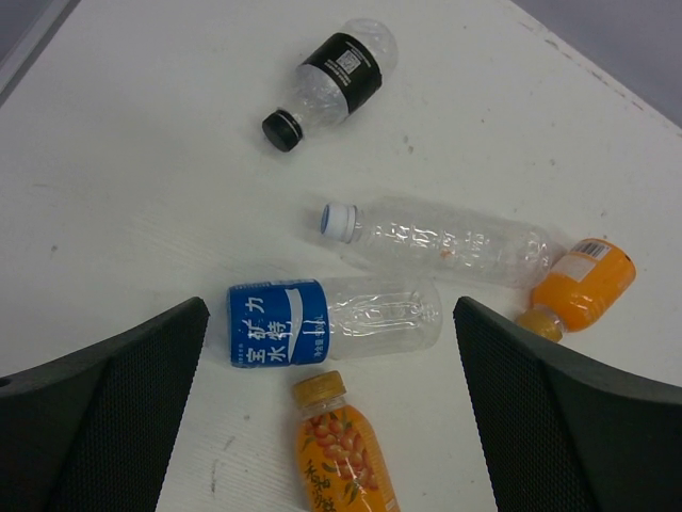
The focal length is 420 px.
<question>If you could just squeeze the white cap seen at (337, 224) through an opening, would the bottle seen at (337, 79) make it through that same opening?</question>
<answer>no</answer>
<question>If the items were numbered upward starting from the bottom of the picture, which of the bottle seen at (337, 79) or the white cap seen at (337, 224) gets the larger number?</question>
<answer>the bottle</answer>
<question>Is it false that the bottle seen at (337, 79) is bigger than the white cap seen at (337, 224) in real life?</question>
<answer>no</answer>
